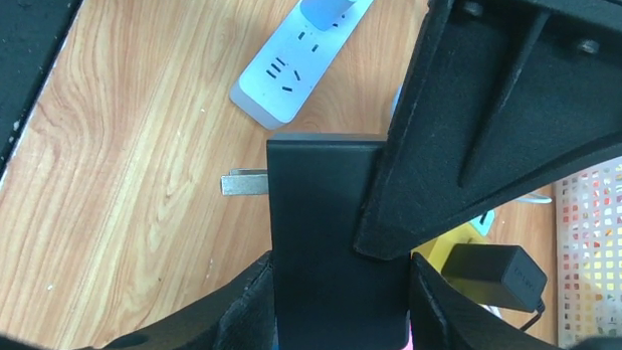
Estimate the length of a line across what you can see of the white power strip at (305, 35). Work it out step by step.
Physical span ~ 4.3 cm
Opposite edges: (284, 20), (334, 56)
Span in the image = sqrt((334 - 284)**2 + (56 - 20)**2) = 62 px
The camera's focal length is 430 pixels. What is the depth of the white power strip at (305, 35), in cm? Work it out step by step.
Depth = focal length * physical span / span in the image = 430 * 4.3 / 62 = 29.8 cm
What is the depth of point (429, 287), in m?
0.109
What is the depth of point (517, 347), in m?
0.070
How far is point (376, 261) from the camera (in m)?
0.137
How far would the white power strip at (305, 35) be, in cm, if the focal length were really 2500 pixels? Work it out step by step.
Depth = focal length * physical span / span in the image = 2500 * 4.3 / 62 = 173.4 cm
